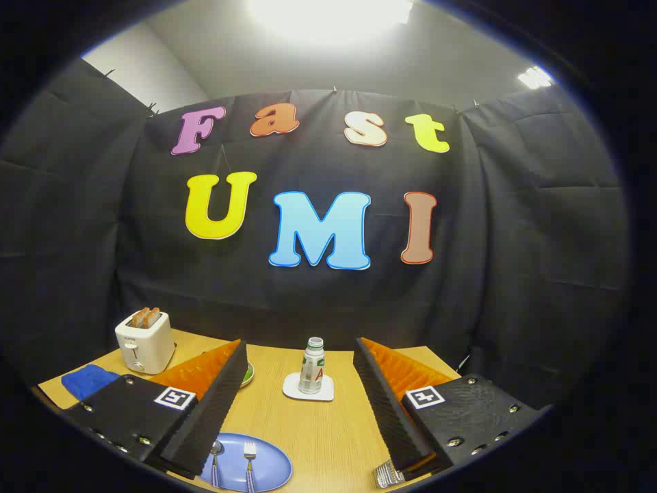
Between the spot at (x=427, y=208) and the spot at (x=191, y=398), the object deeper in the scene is the spot at (x=427, y=208).
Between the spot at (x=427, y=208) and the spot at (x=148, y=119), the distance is 56.1 inches.
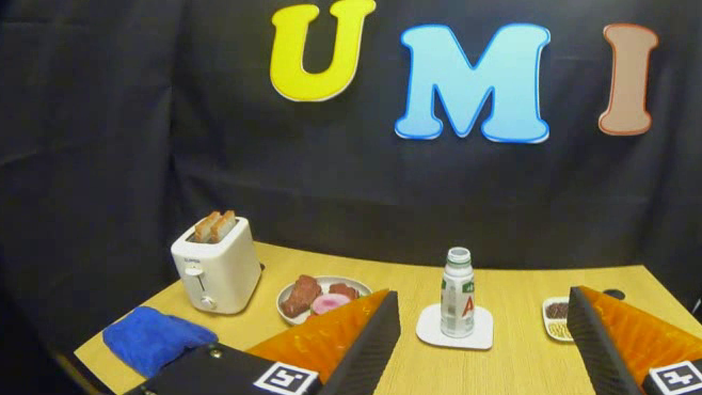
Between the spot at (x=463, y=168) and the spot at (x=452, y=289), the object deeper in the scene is the spot at (x=463, y=168).
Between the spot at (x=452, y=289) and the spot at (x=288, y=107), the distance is 24.0 inches.
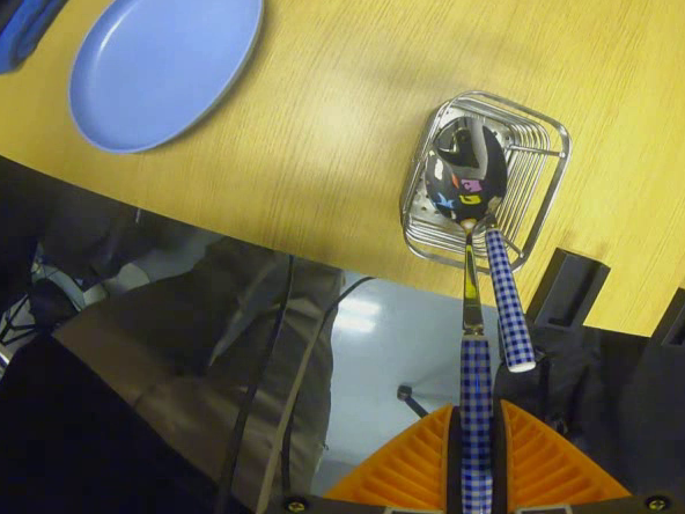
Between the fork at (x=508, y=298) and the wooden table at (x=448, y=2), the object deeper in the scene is the wooden table.
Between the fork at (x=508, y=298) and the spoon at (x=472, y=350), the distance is 1.6 inches.
